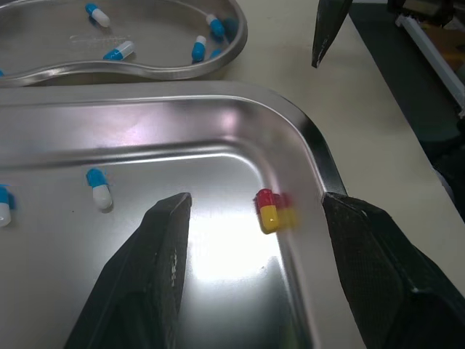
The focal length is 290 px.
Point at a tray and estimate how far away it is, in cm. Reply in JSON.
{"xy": [51, 39], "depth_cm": 17.4}
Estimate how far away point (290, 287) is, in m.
0.116
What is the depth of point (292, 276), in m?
0.118
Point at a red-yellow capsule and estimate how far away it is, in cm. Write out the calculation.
Position in the image: (265, 200)
Opposite edges: (262, 189), (273, 231)
Size in pixels = √((273 − 262)² + (231 − 189)²) = 43 px
True size ≈ 2.0 cm
Distance = focal length × true size ÷ size in pixels = 290 × 2.0 ÷ 43 = 13.5 cm
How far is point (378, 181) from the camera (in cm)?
15.5
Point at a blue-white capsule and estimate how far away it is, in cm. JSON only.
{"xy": [215, 25], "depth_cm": 18.4}
